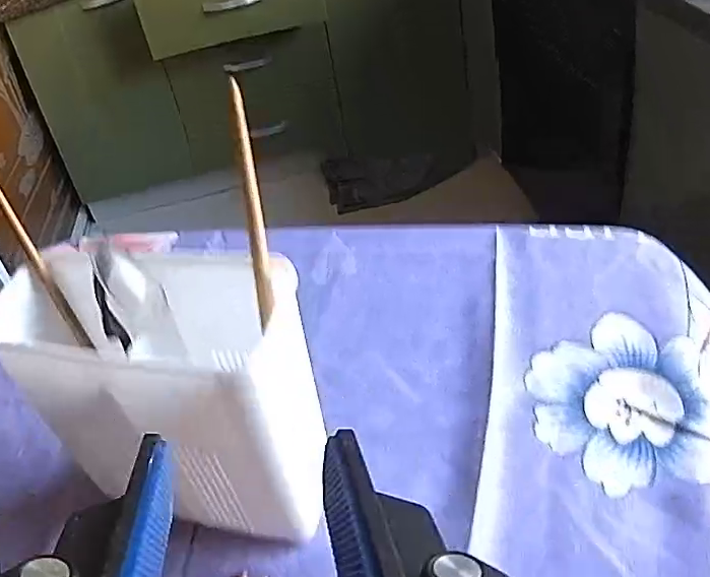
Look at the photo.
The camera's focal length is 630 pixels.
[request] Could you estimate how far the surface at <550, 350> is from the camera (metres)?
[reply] 0.409 metres.
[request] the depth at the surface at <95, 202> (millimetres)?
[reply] 1906 millimetres.
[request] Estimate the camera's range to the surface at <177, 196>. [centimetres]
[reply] 194.6 centimetres.
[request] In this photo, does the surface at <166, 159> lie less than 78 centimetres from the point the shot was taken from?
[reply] No.
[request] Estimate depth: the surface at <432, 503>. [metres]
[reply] 0.336 metres.
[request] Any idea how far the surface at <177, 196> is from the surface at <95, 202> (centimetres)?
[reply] 27.3 centimetres.
